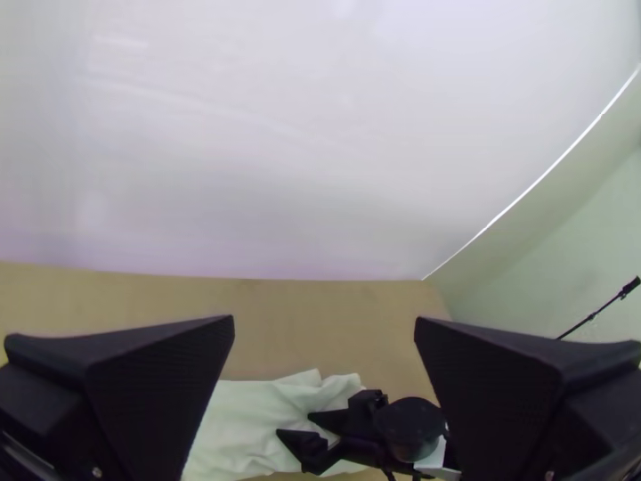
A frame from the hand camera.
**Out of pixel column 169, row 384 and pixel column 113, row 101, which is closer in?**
pixel column 169, row 384

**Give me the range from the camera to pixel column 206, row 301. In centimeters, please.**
47.4

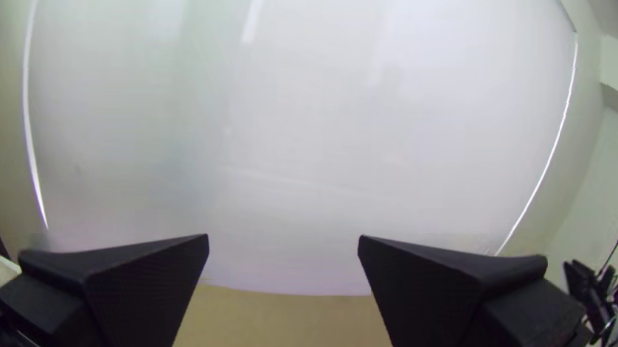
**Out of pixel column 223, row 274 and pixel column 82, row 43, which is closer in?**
pixel column 82, row 43

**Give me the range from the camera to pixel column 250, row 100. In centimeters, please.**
47.4

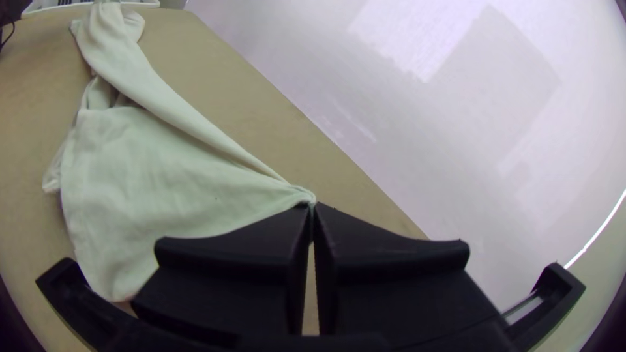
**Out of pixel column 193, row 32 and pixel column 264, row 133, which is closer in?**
pixel column 264, row 133

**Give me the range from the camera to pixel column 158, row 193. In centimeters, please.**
16.9

